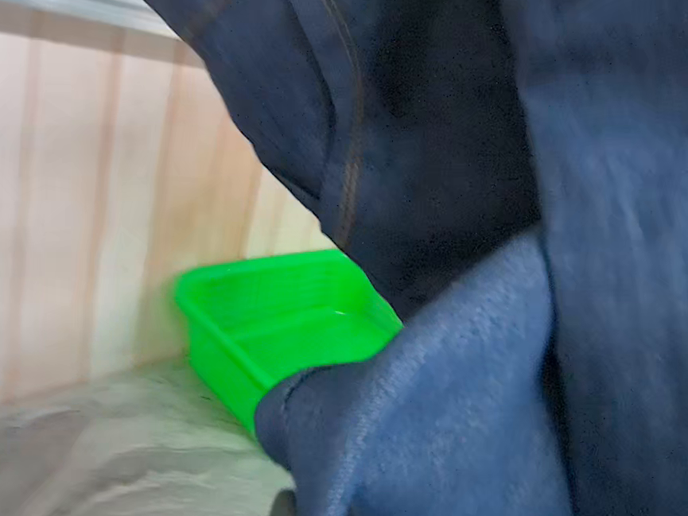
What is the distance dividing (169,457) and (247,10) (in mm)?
460

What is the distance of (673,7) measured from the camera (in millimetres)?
117

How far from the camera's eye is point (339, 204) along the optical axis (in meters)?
0.181

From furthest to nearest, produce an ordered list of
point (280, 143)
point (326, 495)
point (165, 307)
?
1. point (165, 307)
2. point (280, 143)
3. point (326, 495)

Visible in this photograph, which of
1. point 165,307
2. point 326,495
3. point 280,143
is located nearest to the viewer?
point 326,495

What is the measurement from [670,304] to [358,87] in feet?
0.348

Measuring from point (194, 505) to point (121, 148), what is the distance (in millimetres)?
325

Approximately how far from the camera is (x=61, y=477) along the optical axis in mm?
468

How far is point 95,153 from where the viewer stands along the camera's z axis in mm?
506

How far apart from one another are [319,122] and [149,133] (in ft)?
1.373

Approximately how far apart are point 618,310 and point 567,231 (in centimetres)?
1.8

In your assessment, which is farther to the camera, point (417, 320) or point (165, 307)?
point (165, 307)

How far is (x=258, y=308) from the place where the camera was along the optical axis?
0.743 m

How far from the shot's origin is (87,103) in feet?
1.576

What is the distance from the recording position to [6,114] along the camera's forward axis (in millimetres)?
433

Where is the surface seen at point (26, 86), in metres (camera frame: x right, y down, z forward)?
(-0.277, -0.139, 0.435)

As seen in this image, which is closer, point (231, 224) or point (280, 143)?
point (280, 143)

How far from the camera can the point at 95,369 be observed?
603 mm

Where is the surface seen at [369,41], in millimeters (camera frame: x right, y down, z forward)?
(7, -67, 171)

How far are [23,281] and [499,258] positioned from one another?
0.520 meters

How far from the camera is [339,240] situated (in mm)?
187

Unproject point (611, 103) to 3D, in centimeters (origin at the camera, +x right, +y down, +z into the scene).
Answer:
(5.9, -3.3, 12.1)

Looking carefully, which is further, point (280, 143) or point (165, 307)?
point (165, 307)
